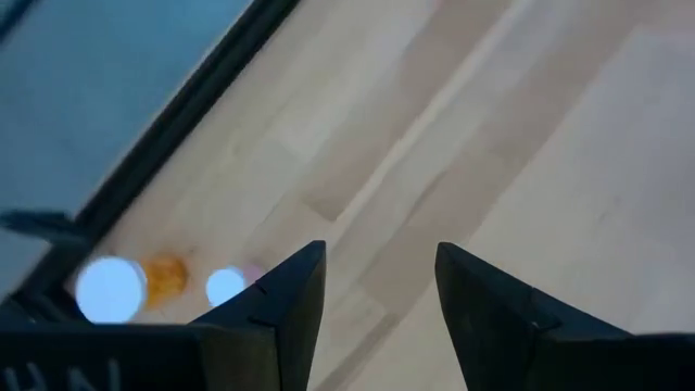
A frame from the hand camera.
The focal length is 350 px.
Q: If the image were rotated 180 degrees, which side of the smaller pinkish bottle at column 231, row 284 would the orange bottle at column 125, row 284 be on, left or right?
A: right
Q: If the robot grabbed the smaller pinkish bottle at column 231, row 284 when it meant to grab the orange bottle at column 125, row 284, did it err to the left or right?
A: right
